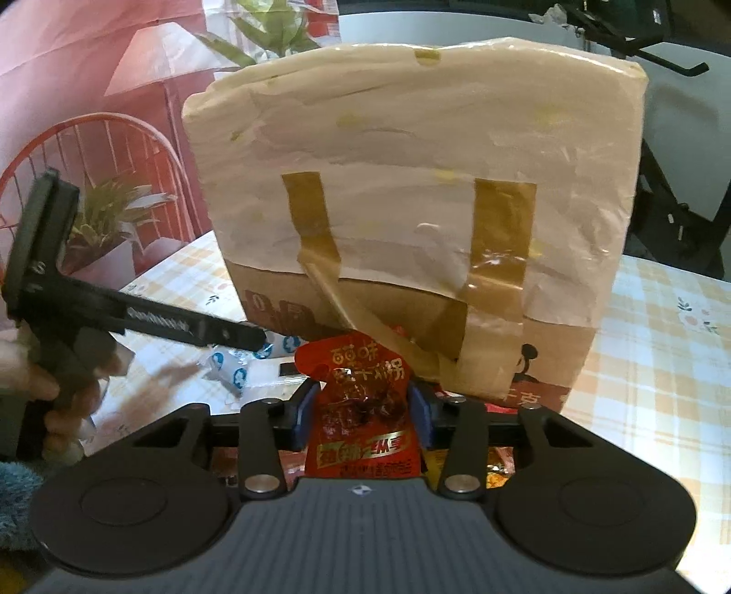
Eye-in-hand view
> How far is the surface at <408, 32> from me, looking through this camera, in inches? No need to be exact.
36 inches
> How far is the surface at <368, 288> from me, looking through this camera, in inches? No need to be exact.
8 inches
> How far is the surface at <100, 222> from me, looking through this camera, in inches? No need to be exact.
17 inches
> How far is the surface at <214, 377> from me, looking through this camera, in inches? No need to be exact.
11 inches
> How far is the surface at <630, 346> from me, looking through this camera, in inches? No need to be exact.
9 inches
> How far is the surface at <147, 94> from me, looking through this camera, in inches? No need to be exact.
17 inches
